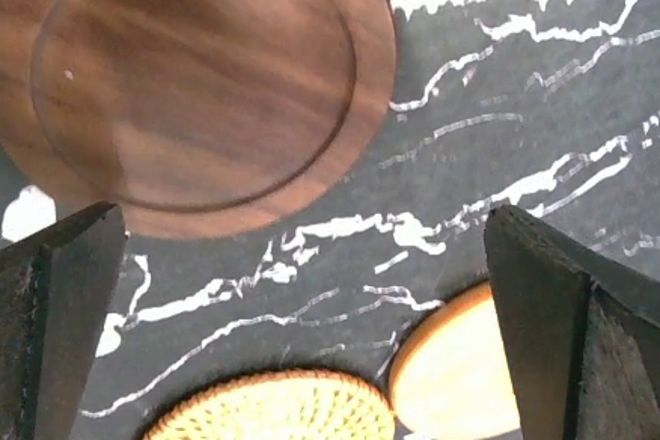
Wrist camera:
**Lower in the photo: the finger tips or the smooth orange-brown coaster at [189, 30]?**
the finger tips

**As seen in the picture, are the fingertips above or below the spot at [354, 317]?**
above

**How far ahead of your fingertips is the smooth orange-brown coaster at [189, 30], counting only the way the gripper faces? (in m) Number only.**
0.023

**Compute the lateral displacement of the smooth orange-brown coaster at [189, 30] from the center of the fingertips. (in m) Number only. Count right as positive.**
-0.022

